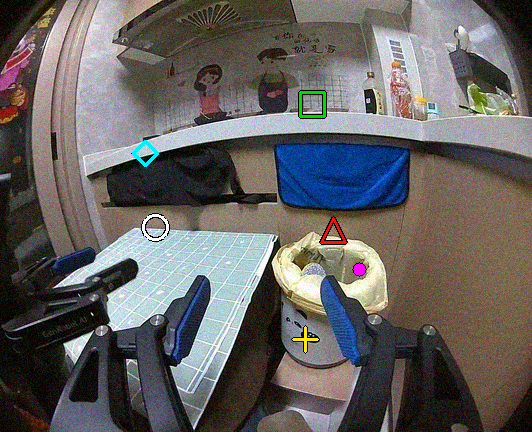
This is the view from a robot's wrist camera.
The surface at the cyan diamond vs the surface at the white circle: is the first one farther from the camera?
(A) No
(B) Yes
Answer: A
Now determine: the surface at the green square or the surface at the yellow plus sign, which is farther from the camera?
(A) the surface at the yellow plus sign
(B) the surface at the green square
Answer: B
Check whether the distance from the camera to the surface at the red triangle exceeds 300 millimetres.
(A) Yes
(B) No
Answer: A
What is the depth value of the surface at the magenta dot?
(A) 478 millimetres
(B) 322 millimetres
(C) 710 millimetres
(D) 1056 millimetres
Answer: A
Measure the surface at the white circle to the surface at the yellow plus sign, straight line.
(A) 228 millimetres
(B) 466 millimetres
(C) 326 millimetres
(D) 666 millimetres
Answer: D
